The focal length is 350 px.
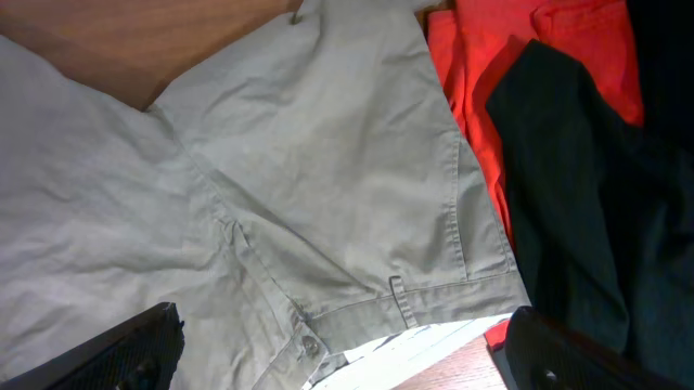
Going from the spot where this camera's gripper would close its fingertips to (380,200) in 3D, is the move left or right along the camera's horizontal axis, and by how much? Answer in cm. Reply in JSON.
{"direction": "right", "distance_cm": 3.6}

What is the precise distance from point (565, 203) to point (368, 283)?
0.202 meters

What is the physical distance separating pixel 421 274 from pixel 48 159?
39.0 centimetres

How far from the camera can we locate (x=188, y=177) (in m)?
0.358

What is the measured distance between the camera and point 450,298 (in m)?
0.327

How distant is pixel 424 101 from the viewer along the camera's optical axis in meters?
0.364

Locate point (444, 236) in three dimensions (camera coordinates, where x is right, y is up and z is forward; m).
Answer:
(0.097, -0.042, 0.342)

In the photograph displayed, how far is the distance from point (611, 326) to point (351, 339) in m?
0.234

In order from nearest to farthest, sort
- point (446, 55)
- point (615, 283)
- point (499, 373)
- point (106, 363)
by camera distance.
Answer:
point (106, 363), point (615, 283), point (499, 373), point (446, 55)

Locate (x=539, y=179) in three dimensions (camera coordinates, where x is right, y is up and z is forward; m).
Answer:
(0.187, 0.014, 0.335)

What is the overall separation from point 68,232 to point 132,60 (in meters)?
0.191

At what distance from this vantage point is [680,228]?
1.024 ft

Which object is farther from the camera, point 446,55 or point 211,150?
point 446,55

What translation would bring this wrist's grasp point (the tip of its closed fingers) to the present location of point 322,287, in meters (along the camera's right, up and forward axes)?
(-0.020, -0.056, 0.244)

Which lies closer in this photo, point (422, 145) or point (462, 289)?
point (462, 289)

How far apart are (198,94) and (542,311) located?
0.407m

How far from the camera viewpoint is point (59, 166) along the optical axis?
0.352 metres

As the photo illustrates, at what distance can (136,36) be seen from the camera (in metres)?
0.381

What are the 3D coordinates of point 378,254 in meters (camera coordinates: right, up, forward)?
(0.034, -0.059, 0.343)

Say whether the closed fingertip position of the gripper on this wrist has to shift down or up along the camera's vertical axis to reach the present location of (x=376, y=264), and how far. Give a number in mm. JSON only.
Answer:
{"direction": "down", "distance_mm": 34}

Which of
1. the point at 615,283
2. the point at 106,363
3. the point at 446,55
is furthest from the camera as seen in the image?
the point at 446,55

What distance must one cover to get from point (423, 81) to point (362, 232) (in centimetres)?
16.9

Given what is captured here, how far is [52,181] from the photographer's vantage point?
35.0 cm

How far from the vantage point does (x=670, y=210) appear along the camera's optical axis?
0.319 metres

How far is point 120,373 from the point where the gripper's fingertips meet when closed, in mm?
51

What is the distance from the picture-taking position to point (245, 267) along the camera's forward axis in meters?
0.346

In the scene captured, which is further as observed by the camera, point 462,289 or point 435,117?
point 435,117
